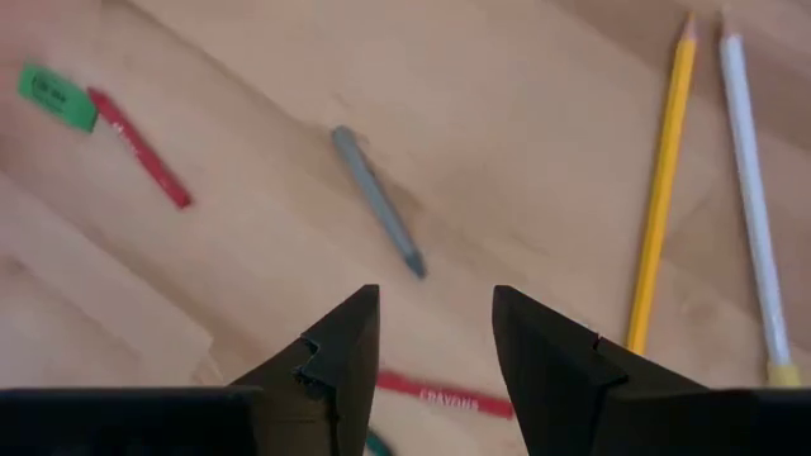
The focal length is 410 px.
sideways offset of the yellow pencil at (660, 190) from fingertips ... right: 107 mm
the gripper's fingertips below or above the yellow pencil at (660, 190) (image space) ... below
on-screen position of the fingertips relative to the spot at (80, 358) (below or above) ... above
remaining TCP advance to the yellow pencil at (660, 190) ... 85 mm
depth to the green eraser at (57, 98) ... 245 mm
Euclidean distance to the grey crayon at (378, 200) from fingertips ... 112 mm
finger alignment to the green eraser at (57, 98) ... left: 218 mm / up: 44 mm
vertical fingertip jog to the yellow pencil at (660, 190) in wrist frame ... up: 7 mm
